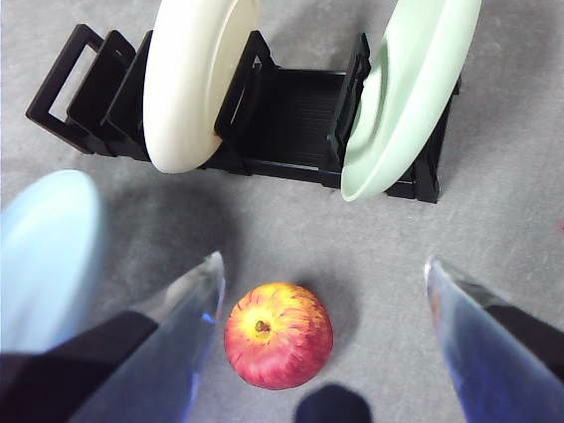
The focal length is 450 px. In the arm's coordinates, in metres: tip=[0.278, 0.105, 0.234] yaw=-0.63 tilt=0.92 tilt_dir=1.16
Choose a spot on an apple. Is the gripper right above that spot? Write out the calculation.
Apple: pixel (278, 334)
Where the gripper would land: (406, 369)
Error right in the picture ≈ -0.076 m
Error up in the picture ≈ 0.015 m
Picture right, in the arm's axes = (cos(yaw), sin(yaw)) = (cos(-0.63), sin(-0.63)) = (0.808, -0.589)
Picture up, in the arm's axes = (-sin(yaw), cos(yaw)) = (0.589, 0.808)
Move = error right · picture right + error up · picture up = -0.076 · (0.808, -0.589) + 0.015 · (0.589, 0.808) = (-0.053, 0.057) m
New position = tip + move = (0.278, 0.105) + (-0.053, 0.057) = (0.225, 0.162) m
Length of the move = √((-0.053)² + 0.057²) = 0.078 m
Lined up (within 0.02 m)? 0.078 ≥ 0.02, so no
